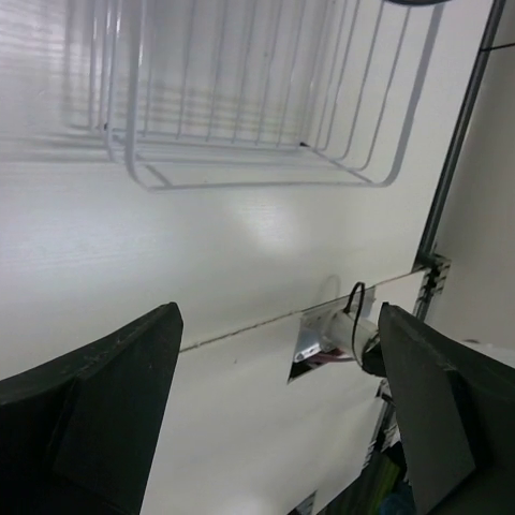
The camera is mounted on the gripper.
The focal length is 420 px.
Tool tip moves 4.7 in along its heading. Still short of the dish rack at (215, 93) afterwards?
Yes

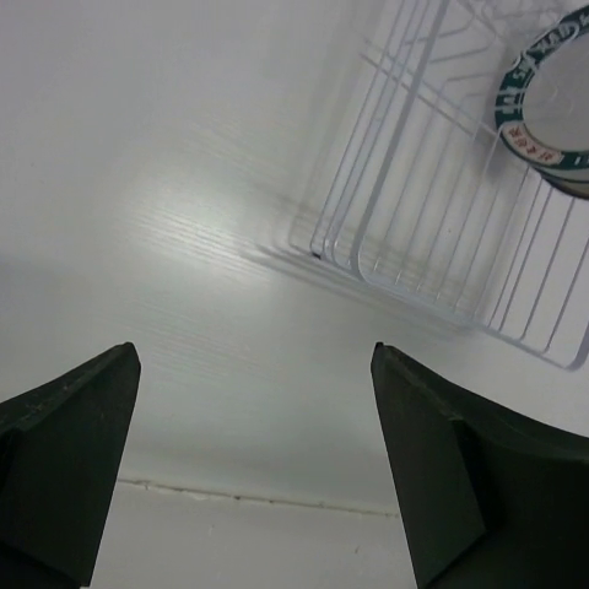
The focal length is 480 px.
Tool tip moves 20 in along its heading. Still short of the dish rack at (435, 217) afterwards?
No

